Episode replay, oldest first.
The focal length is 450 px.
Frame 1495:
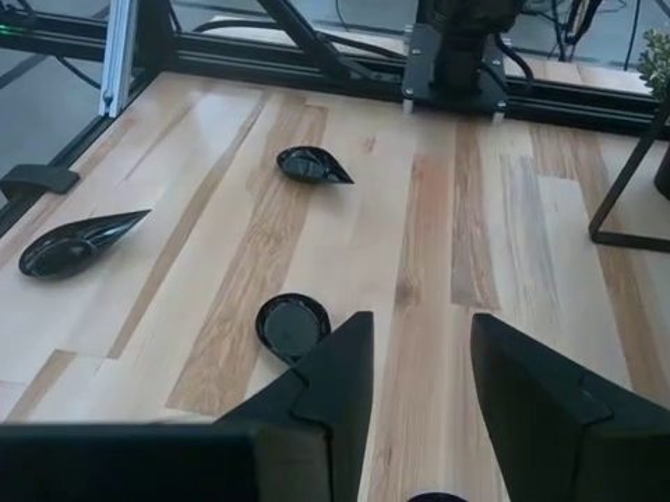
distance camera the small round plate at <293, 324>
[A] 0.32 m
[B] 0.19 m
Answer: [A] 0.32 m
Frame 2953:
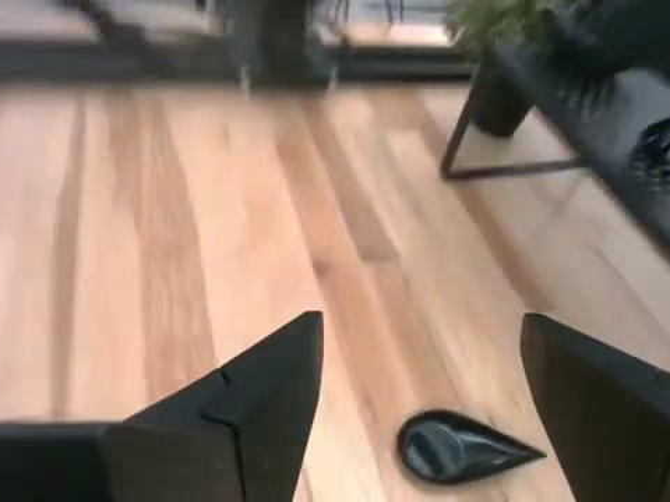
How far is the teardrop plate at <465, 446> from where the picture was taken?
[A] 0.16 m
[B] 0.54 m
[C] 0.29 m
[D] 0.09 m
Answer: [C] 0.29 m
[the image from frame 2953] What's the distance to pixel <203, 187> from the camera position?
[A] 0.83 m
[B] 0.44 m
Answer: [B] 0.44 m
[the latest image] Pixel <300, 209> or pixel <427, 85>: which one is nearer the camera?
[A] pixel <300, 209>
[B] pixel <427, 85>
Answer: [A] pixel <300, 209>
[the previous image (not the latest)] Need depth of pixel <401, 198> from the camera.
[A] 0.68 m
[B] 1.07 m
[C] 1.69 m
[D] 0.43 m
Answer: [D] 0.43 m
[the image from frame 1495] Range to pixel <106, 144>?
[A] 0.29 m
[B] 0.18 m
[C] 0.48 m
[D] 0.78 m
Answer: [C] 0.48 m
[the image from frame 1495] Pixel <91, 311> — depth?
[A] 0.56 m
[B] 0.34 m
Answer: [B] 0.34 m
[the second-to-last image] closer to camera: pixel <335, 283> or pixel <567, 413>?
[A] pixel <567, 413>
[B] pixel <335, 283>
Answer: [A] pixel <567, 413>
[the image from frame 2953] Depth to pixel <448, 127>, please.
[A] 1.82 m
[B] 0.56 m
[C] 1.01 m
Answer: [B] 0.56 m
